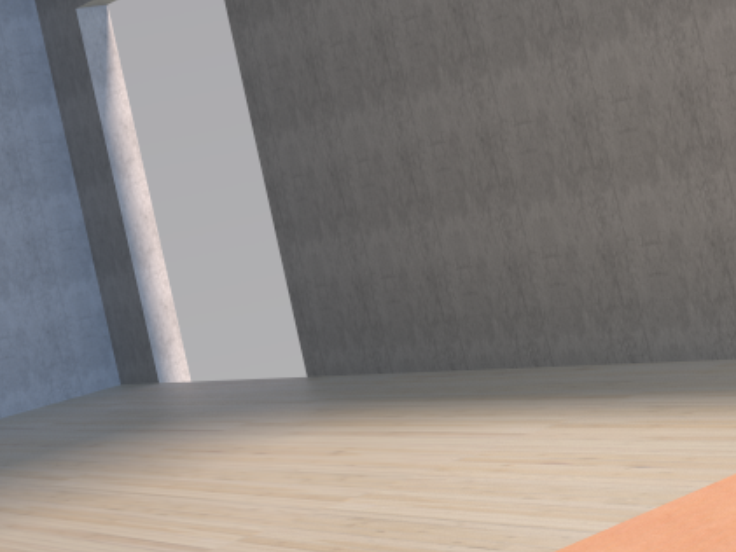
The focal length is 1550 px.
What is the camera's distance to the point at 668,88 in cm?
510

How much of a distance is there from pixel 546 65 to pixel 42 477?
7.89 feet

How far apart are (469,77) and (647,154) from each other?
901 mm

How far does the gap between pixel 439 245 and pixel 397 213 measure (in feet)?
0.89

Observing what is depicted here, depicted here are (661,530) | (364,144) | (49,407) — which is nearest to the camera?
(661,530)

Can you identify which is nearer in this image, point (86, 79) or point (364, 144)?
point (364, 144)

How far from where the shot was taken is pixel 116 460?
230 inches

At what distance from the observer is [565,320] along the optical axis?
573 cm

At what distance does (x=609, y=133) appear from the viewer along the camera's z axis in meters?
5.36

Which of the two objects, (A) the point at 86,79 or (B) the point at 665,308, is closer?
(B) the point at 665,308

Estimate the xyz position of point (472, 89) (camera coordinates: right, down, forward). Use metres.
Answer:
(0.39, -0.70, 5.85)

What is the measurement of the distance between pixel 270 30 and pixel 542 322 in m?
1.94

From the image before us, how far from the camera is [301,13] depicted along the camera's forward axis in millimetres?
6609

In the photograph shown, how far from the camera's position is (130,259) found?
8293 millimetres

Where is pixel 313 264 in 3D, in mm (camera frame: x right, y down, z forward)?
(-244, -52, 6934)

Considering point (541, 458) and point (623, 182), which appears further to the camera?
point (623, 182)

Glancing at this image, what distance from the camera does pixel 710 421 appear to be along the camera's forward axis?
13.8 feet

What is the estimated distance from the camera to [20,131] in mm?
8445

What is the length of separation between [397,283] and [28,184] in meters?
2.86

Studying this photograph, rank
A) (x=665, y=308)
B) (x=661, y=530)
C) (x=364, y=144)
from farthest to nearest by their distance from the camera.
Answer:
(x=364, y=144)
(x=665, y=308)
(x=661, y=530)

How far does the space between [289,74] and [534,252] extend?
160 centimetres

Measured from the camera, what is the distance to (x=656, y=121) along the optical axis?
518 cm

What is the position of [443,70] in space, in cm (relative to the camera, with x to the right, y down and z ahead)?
(29, -79, 597)
